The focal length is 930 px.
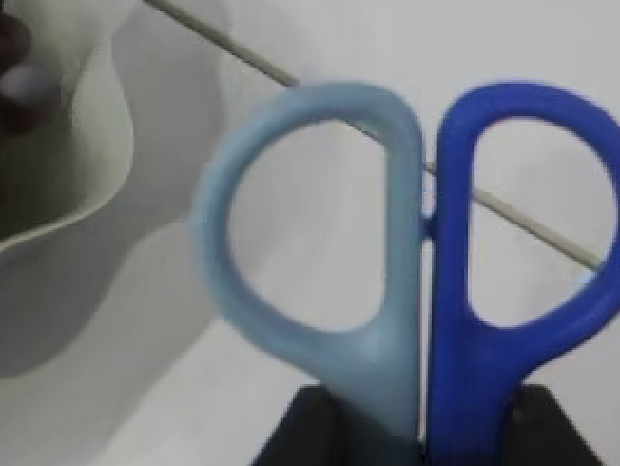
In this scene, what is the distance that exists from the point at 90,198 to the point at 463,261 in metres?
0.188

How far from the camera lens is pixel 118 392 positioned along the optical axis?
285 mm

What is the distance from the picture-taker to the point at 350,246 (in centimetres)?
29.5

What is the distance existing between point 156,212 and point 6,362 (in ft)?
0.208

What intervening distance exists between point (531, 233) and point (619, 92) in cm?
6.1

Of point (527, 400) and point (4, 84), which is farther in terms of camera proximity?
point (4, 84)

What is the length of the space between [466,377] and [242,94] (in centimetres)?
23.7

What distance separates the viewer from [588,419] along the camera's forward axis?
0.256m

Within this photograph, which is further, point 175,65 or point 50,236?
point 175,65

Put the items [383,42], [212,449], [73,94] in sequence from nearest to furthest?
[212,449] → [73,94] → [383,42]

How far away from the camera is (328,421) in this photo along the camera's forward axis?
0.347 ft

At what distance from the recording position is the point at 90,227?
31.5 cm

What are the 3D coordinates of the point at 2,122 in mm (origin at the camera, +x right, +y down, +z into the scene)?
(-91, -33, 294)

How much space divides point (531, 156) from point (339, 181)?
0.064 m

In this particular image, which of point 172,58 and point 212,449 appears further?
point 172,58

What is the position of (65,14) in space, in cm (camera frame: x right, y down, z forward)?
(-8.0, -7.2, 32.0)

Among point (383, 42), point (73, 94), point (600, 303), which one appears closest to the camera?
point (600, 303)

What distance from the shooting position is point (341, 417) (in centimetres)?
11.0

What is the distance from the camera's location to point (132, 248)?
30.8 centimetres

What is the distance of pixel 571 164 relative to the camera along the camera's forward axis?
0.295 m

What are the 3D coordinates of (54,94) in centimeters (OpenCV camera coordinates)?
(-7.6, -4.2, 29.5)

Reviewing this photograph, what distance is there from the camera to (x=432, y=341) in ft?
0.355

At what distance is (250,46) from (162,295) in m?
0.099
